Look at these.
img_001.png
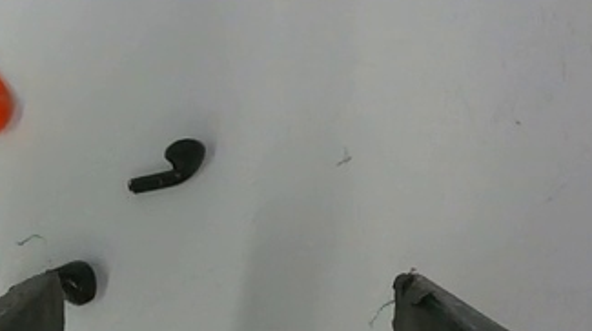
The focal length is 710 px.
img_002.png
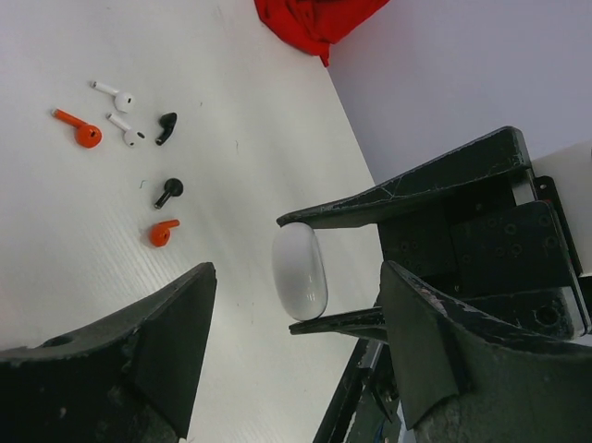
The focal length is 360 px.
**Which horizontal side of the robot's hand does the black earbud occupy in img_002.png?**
left

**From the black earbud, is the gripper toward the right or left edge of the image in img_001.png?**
right

